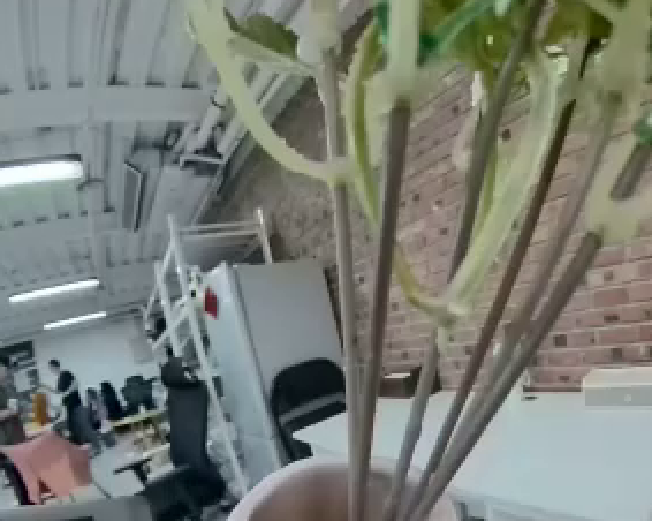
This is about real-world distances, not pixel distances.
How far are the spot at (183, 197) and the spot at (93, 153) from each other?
81 centimetres
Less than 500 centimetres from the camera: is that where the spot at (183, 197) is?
Yes
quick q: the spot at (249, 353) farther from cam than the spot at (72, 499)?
No
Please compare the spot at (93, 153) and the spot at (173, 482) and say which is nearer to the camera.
The spot at (173, 482)
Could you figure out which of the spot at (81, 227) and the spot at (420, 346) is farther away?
The spot at (81, 227)
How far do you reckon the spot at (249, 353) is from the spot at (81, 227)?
307 centimetres
